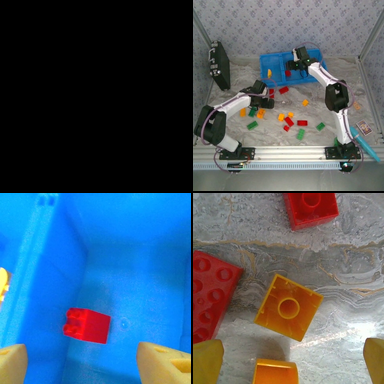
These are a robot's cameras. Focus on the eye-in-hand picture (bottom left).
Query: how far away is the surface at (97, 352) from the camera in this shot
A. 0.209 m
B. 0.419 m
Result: A
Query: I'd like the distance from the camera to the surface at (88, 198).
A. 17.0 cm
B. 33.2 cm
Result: A
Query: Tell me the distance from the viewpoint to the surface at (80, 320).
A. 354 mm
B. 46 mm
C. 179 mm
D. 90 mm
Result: C
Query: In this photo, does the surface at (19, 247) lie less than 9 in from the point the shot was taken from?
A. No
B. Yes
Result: A
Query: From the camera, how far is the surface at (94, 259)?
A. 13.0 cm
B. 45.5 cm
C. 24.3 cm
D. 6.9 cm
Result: C
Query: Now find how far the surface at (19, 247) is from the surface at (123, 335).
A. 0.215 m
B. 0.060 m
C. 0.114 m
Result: A
